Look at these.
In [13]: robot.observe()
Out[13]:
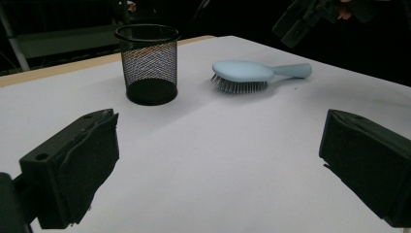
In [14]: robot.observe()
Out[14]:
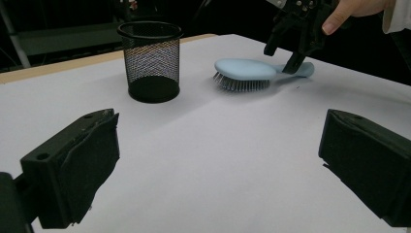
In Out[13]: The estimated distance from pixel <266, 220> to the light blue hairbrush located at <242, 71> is two hundred thirty-nine millimetres.
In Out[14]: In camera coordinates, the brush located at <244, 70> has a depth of three hundred fifty-three millimetres.
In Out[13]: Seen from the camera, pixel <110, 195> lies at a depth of one hundred ninety-four millimetres.
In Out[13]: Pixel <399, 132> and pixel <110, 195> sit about four hundred one millimetres from each other.
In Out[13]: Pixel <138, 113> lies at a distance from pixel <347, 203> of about two hundred seventy-two millimetres.
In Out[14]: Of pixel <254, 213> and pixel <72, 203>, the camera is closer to pixel <72, 203>.
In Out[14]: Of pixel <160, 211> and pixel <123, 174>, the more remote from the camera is pixel <123, 174>.
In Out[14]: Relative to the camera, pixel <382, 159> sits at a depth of sixty-six millimetres.
